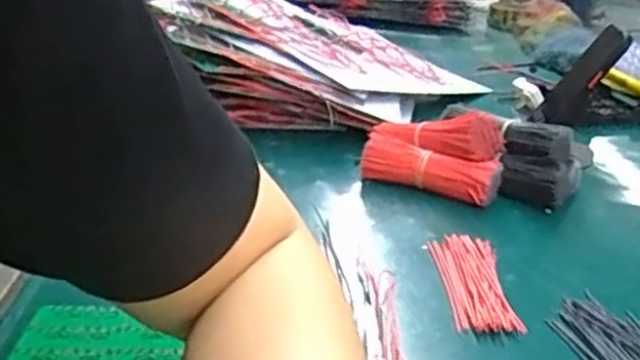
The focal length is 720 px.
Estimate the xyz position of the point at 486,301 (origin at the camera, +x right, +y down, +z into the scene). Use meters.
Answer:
(0.106, 0.077, 0.453)

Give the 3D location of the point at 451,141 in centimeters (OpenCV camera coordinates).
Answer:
(11.4, -3.4, 61.8)

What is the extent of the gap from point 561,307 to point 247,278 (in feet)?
0.80

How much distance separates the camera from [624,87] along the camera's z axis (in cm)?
93.5

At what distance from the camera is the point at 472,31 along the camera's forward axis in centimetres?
137.7

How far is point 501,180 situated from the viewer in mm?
603

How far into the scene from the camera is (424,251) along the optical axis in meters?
0.53

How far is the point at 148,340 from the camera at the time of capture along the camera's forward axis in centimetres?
40.4

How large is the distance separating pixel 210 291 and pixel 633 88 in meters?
0.80

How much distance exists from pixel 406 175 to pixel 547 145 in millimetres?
124

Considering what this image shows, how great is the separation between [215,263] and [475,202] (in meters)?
0.34

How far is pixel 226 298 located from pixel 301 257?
0.04 meters

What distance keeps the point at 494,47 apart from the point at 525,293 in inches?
37.84

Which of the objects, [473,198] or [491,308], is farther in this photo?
[473,198]

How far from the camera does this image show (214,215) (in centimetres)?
29.3

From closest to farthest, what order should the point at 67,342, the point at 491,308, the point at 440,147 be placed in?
the point at 67,342 < the point at 491,308 < the point at 440,147

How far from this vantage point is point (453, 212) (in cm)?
58.8

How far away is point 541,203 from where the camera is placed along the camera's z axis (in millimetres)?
599

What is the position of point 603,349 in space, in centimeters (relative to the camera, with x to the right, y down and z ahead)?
(16.7, 10.0, 41.0)

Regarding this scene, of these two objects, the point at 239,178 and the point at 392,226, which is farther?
the point at 392,226

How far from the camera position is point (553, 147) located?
0.60m

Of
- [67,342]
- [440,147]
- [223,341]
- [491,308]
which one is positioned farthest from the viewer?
[440,147]

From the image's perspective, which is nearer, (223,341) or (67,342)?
(223,341)
